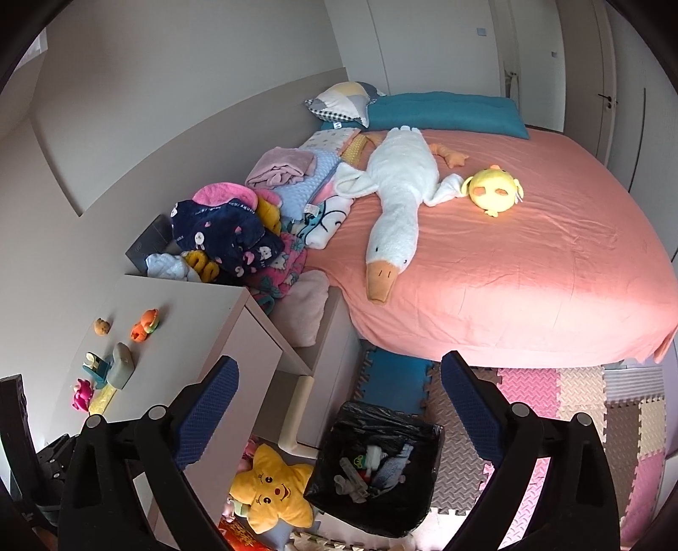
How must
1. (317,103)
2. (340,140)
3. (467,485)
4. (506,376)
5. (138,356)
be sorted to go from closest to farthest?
(138,356), (467,485), (506,376), (340,140), (317,103)

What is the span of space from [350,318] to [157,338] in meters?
0.61

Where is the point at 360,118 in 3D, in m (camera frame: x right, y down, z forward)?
(0.136, -1.034, 1.380)

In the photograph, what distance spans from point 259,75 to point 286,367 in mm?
1318

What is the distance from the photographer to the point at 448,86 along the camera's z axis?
183.1 cm

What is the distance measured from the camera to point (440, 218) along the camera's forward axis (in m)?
0.79

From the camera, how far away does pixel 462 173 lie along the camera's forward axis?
93.4 centimetres

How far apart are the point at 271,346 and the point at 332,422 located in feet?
1.52

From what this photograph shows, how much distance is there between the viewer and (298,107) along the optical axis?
130.8 cm

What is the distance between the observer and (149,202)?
1.961 ft

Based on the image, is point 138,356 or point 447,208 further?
point 447,208

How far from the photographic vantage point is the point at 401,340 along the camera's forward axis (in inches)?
33.45

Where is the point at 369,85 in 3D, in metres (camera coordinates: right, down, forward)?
(0.223, -1.469, 1.497)

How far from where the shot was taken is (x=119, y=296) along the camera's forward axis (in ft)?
1.56

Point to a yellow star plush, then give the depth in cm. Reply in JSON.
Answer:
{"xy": [271, 492], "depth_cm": 65.6}

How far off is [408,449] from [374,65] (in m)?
2.92

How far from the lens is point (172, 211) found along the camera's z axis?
0.63 metres

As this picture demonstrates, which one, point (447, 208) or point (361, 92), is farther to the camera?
point (361, 92)
